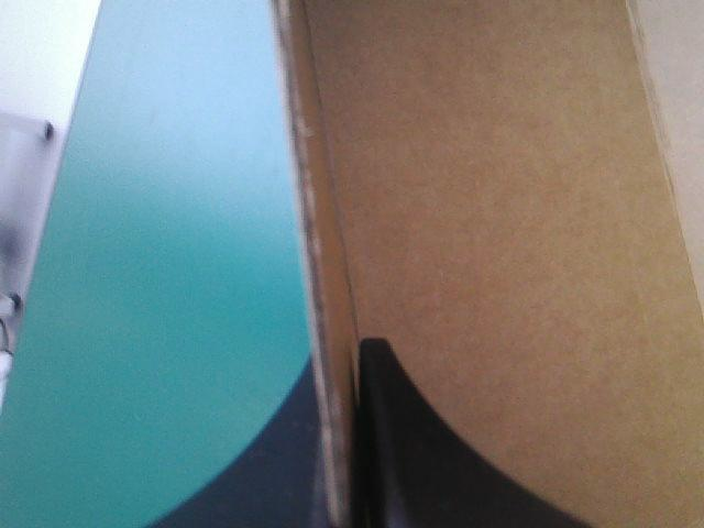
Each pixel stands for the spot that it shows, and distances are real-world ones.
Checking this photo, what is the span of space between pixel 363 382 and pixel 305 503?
0.124 feet

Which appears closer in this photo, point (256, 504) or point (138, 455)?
point (256, 504)

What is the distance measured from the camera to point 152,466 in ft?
1.353

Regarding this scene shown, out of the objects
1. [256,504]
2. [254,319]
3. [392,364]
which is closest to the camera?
[256,504]

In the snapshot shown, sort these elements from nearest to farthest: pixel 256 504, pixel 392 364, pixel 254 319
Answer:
pixel 256 504 → pixel 392 364 → pixel 254 319

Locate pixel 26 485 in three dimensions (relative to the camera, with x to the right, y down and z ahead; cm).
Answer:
(-27.9, 21.6, 47.7)

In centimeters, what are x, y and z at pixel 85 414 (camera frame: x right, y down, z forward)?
(-21.4, 14.5, 44.9)

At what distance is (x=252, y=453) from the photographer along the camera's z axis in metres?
0.075

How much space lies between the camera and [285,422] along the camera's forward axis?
0.083 metres

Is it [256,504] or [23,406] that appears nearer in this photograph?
[256,504]

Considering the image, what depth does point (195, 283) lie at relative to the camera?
396 mm

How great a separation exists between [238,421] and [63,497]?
199 millimetres

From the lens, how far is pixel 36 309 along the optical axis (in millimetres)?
479

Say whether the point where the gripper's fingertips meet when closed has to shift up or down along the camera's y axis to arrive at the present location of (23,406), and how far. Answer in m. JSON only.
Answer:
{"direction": "down", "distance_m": 0.118}

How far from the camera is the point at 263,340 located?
0.366 metres

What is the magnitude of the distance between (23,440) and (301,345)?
31.0 cm

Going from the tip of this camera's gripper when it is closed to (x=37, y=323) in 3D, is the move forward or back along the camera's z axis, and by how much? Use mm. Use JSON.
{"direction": "forward", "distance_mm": 357}

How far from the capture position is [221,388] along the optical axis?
0.383 meters

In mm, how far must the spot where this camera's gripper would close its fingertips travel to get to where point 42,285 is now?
445

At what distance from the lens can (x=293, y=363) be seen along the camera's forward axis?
1.160 ft

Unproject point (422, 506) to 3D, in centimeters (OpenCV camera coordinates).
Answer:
(0.8, 3.0, 6.1)

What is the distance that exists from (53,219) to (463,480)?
48.9cm

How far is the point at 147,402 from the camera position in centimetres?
41.6

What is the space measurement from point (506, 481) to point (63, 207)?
1.584 ft

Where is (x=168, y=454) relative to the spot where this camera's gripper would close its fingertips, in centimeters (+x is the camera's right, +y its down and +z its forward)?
(-13.4, 13.0, 28.5)

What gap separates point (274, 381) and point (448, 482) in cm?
30.7
